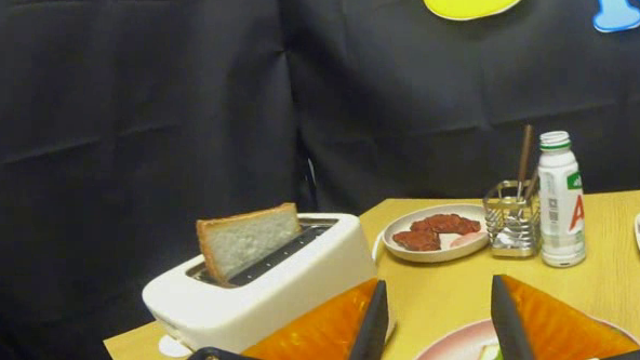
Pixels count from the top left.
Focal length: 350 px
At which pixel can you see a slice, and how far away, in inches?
(x=247, y=238), 11.9 inches
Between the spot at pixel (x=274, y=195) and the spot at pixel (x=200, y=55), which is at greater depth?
The spot at pixel (x=274, y=195)
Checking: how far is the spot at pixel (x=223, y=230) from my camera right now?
11.5 inches
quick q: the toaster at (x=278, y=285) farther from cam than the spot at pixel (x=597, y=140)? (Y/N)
N
